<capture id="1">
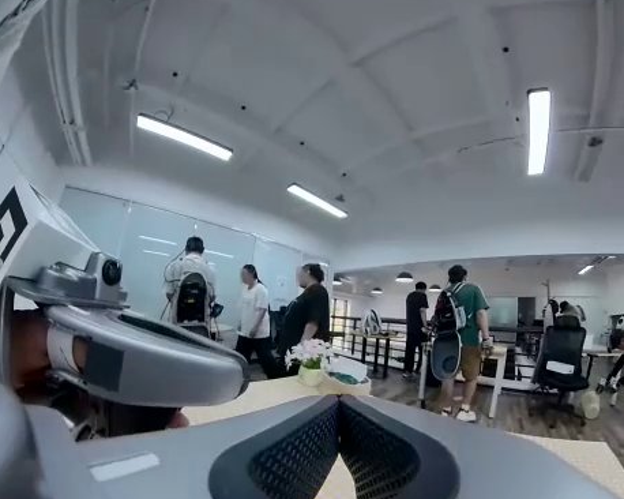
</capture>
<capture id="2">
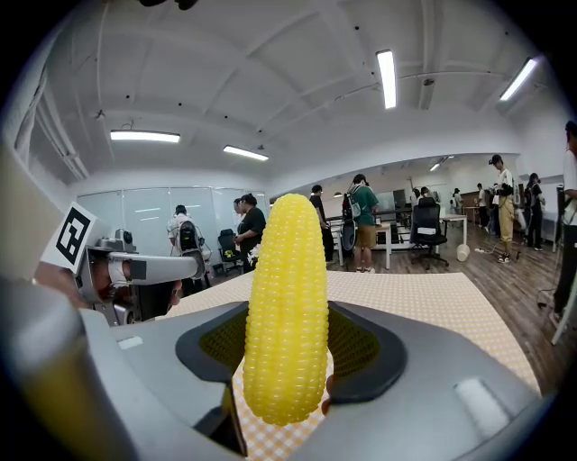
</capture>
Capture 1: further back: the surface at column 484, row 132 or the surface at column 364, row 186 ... surface at column 364, row 186
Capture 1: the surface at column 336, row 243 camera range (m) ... 5.19
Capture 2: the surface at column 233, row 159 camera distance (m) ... 3.74
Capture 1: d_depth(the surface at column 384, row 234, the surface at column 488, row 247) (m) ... 1.62
